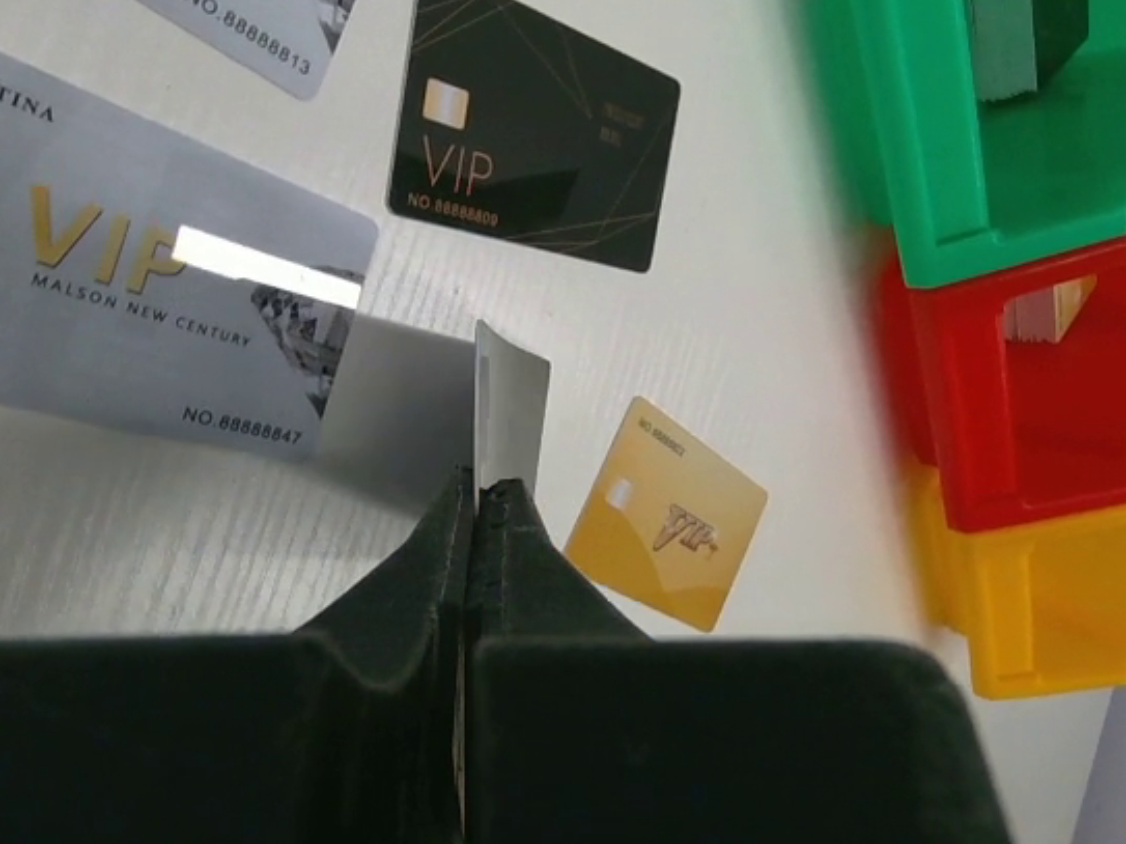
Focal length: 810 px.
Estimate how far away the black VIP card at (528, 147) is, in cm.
19.3
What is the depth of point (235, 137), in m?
0.15
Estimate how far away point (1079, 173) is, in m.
0.28
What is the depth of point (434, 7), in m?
0.17
